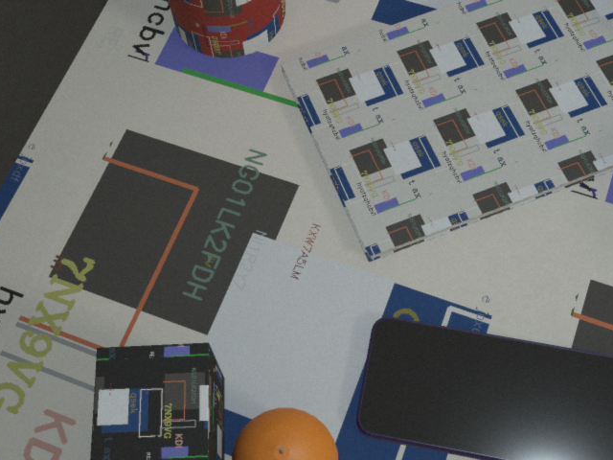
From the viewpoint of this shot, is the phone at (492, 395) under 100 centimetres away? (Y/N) Y
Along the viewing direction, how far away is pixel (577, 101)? around 64.2 centimetres
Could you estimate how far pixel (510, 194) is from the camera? around 61.4 centimetres
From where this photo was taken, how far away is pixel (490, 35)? around 66.7 centimetres
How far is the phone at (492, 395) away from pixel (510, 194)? around 13.7 centimetres
